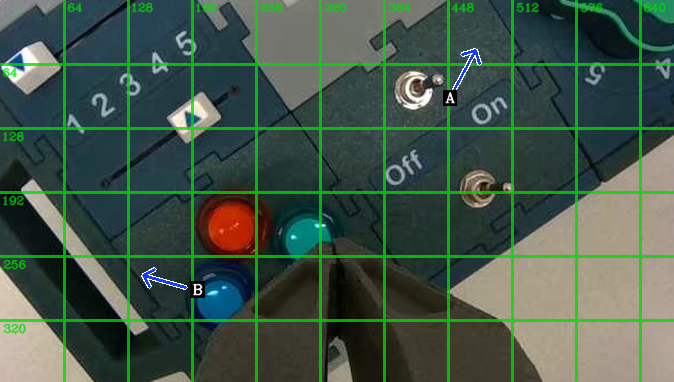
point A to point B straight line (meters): 0.176
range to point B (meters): 0.212
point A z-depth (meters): 0.214
